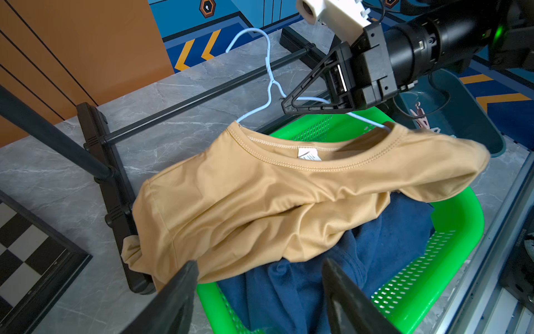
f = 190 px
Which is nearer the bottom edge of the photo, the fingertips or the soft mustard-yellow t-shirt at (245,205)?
the fingertips
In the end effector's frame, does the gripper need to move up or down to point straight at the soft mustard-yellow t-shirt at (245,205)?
down
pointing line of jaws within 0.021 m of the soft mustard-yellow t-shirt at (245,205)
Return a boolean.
false
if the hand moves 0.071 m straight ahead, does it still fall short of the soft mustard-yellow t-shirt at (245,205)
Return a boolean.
true
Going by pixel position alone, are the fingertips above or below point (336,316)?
above
